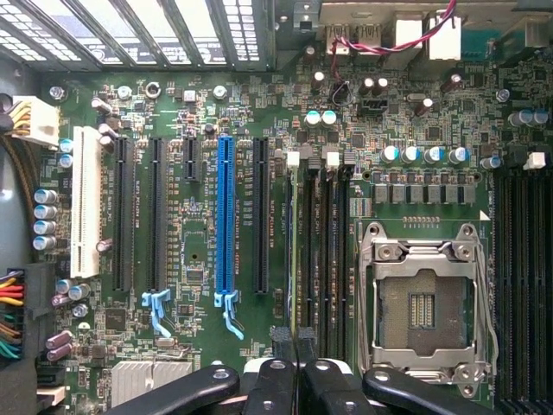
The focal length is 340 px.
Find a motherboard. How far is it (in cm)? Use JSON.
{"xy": [199, 259], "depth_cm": 20.5}
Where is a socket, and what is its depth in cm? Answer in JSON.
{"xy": [423, 303], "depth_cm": 20.0}
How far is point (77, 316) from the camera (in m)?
0.203
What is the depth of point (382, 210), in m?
0.204
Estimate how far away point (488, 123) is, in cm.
20.5
